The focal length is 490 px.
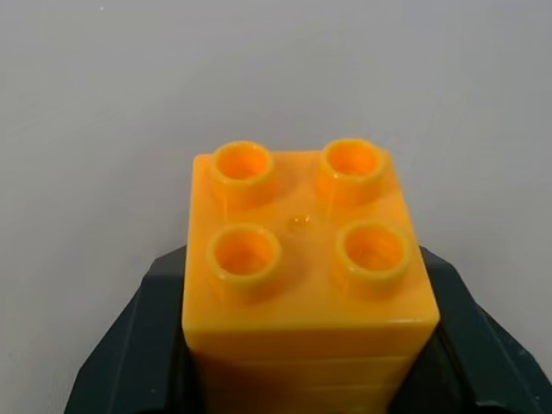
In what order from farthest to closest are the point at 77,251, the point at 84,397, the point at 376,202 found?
1. the point at 77,251
2. the point at 376,202
3. the point at 84,397

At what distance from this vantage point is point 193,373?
6.6 centimetres

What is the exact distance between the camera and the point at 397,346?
0.07 meters

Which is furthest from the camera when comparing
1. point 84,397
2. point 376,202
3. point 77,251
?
point 77,251

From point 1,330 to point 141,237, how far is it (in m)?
0.04

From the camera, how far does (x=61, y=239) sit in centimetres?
10.9

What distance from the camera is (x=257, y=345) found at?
62 mm

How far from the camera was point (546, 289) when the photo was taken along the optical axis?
0.352 feet

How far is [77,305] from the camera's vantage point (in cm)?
9.7

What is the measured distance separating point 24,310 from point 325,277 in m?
0.07

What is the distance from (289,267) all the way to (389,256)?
0.045ft

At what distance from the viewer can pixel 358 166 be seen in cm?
7.7

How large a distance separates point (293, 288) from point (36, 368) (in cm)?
5.7

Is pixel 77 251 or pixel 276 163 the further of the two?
pixel 77 251

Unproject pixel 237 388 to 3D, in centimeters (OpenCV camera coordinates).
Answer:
(-0.6, 2.7, 7.2)

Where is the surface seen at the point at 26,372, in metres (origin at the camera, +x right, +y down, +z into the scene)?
(-0.047, 0.031, 0.087)

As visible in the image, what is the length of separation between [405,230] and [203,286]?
30 millimetres

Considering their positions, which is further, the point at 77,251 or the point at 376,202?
the point at 77,251

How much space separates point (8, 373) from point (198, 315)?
52 millimetres

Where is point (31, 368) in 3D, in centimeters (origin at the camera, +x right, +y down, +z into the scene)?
(-4.6, 3.1, 8.8)

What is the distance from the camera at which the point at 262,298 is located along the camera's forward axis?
62 millimetres

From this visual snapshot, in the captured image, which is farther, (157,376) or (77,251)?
(77,251)

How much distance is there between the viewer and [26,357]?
89 mm
